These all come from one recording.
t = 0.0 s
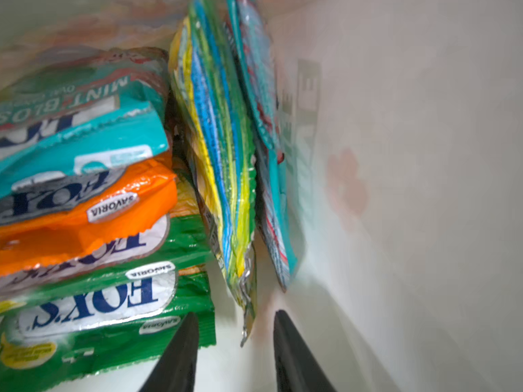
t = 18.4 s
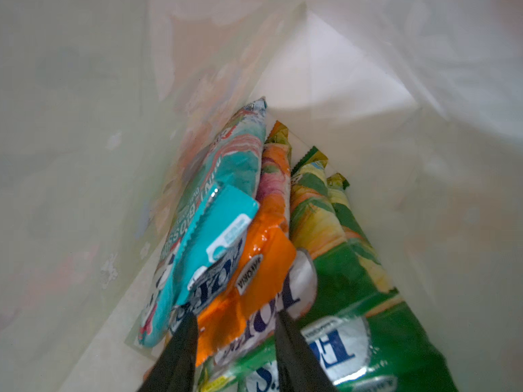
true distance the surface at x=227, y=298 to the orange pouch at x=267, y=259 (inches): 1
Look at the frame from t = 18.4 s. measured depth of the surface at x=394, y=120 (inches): 7
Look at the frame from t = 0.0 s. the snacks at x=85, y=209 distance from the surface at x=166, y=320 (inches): 3
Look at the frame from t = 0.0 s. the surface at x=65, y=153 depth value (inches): 3
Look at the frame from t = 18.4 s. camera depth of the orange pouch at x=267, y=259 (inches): 4
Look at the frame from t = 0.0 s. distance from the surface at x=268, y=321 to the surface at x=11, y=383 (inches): 6
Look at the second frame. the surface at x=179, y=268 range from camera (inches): 4
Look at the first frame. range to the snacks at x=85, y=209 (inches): 4
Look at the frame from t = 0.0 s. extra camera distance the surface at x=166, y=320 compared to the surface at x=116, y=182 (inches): 1
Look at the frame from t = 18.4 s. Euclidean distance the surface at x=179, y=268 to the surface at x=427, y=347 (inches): 5
